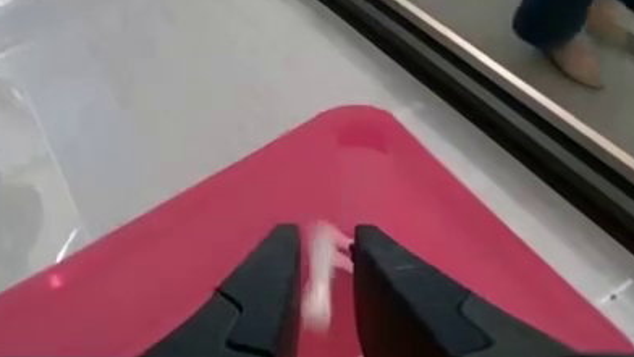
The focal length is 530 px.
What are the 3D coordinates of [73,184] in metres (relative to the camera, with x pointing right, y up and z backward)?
(-0.125, -0.003, -0.264)

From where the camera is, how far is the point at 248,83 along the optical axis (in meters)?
0.296

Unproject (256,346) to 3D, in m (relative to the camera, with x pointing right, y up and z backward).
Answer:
(-0.007, -0.019, -0.061)

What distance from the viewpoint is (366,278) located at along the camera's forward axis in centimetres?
9.3

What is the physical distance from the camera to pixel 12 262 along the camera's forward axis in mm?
240

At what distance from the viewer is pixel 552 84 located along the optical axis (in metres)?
1.344

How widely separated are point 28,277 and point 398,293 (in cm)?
21.4

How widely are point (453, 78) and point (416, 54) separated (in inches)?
1.08

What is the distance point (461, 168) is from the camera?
0.824 feet

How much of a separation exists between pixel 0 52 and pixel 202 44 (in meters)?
0.141

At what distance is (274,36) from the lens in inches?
12.51

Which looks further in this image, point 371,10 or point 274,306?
point 371,10

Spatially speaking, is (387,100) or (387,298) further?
(387,100)

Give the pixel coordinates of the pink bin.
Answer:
(177, 280)

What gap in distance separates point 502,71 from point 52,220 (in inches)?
9.21

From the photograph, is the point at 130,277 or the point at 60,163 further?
the point at 60,163

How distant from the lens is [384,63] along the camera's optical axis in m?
0.295

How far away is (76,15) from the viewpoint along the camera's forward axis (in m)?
0.351
